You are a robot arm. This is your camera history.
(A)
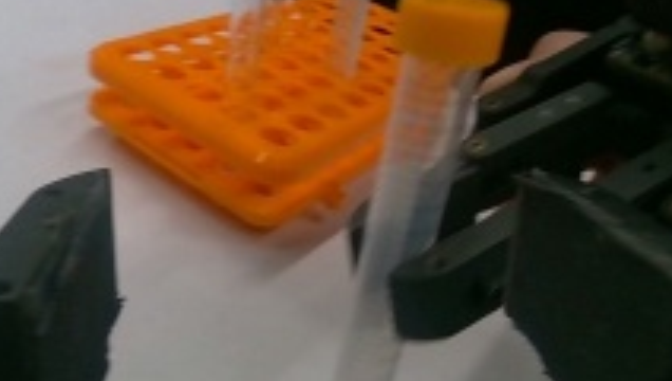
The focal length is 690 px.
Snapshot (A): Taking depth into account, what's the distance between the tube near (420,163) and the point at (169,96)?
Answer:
187 mm
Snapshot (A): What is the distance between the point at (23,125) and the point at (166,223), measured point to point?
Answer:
100 mm
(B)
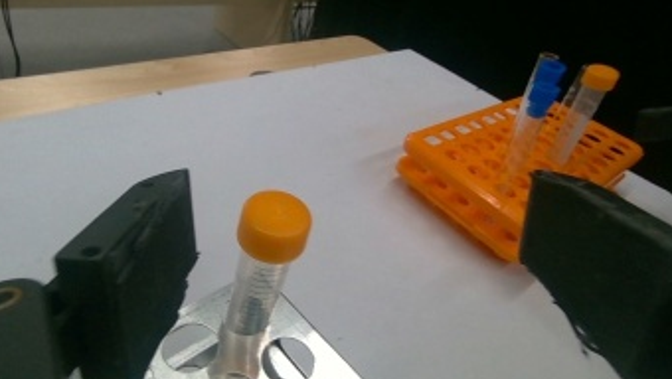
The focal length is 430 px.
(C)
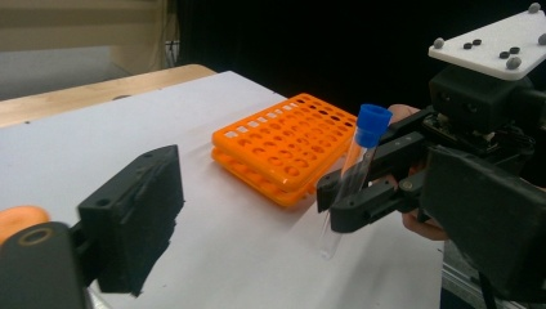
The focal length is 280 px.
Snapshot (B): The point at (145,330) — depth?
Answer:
75 mm
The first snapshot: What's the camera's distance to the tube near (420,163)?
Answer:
151 mm
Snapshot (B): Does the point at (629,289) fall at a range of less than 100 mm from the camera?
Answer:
Yes
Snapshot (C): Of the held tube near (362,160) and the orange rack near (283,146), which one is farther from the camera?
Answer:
The orange rack
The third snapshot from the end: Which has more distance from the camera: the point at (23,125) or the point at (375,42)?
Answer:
The point at (375,42)
